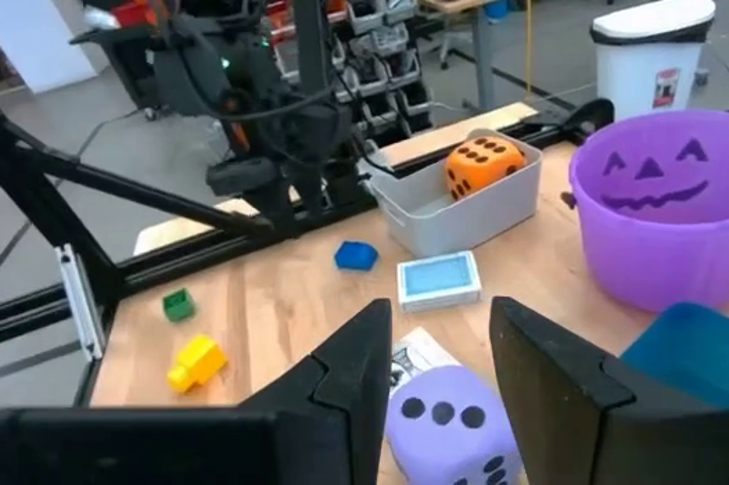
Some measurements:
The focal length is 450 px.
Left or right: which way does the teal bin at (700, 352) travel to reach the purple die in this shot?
Left.
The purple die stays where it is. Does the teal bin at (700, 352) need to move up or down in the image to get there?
Down.
